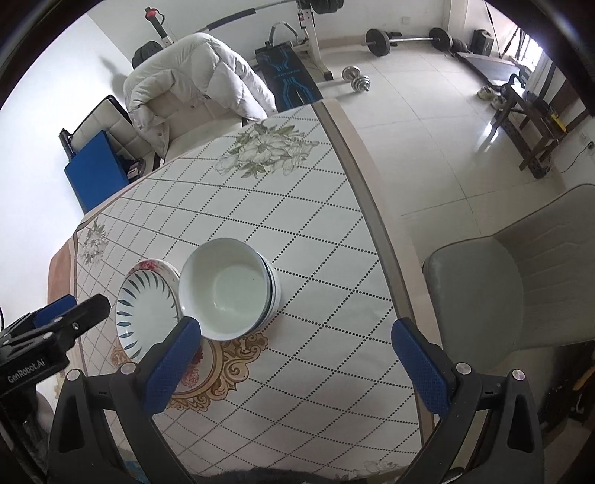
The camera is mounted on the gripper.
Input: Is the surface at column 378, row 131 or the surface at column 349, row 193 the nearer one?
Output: The surface at column 349, row 193.
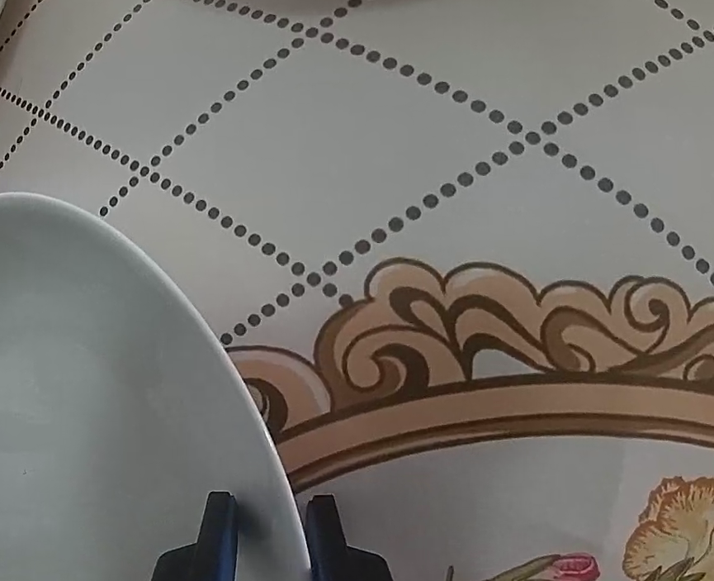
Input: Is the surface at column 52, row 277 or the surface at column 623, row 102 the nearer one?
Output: The surface at column 623, row 102.
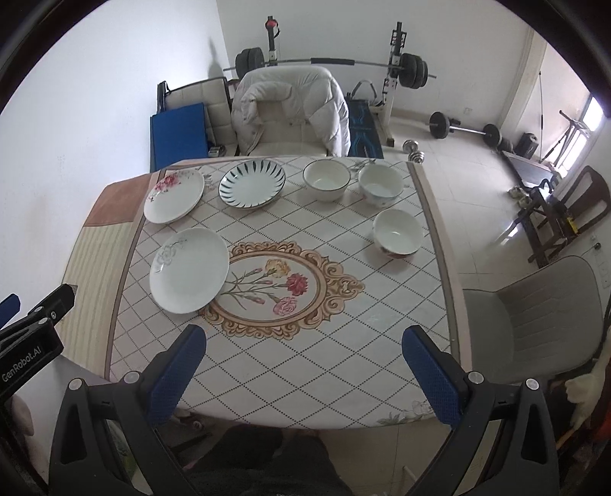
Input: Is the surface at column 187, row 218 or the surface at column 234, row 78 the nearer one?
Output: The surface at column 187, row 218.
